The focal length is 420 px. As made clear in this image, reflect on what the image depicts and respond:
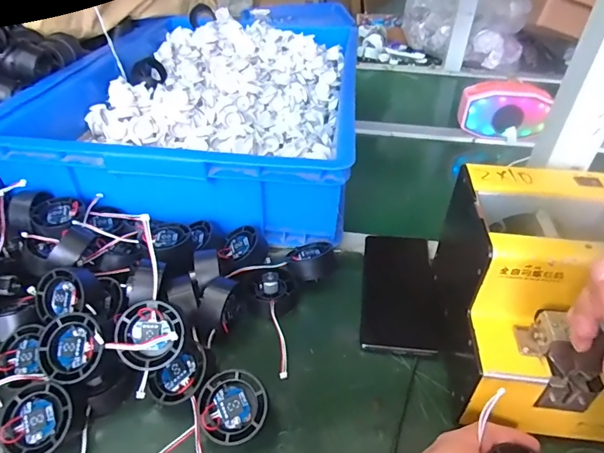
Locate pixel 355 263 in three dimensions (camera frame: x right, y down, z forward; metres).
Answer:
(0.062, 0.043, 0.488)

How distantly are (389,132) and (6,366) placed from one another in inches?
26.11

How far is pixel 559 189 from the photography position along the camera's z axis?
36.0 centimetres

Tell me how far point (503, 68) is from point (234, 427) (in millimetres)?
1076

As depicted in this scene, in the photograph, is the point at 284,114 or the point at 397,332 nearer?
the point at 397,332

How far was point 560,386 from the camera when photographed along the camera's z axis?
0.296 meters

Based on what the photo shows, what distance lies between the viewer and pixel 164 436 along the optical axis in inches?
13.52

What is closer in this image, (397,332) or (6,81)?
(397,332)

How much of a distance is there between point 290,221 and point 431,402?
24.3 cm

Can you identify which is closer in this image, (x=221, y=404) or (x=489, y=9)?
(x=221, y=404)

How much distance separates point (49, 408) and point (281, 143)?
462mm

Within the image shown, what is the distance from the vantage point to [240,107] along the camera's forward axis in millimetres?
706

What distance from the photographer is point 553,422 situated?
0.327m

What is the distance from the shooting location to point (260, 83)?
72.1 cm

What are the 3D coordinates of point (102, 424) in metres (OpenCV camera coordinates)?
(-0.163, 0.161, 0.347)

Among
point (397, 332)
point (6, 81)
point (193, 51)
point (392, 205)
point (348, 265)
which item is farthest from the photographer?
point (392, 205)

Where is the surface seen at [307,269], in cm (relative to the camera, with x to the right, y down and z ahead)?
(0.6, 4.5, 44.6)

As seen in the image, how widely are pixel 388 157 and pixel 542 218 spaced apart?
3.723ft

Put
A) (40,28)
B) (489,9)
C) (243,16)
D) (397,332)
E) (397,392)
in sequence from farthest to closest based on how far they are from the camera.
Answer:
(243,16)
(489,9)
(40,28)
(397,332)
(397,392)

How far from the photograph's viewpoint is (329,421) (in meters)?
0.344

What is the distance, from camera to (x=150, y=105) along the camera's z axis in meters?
0.653

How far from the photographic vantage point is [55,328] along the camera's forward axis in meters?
0.342

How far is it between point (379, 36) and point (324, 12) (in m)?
0.353
